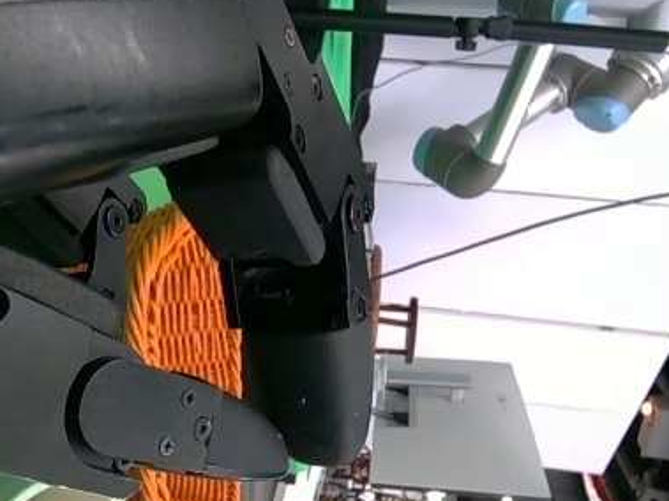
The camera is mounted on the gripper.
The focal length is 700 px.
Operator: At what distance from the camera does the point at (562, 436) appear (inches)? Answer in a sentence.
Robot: From the lens, the point at (562, 436) is about 103.8 in away.
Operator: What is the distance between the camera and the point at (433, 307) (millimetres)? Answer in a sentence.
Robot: From the lens, the point at (433, 307) is about 2381 mm away.
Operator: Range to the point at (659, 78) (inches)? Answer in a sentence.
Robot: The point at (659, 78) appears at a camera distance of 66.2 in.
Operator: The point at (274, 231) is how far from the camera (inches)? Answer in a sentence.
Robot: The distance from the camera to the point at (274, 231) is 4.9 in.
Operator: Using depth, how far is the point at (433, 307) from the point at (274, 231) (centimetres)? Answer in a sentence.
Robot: The vector from the point at (433, 307) to the point at (274, 231) has a length of 229.2 cm.
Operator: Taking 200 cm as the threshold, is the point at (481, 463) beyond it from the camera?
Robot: no
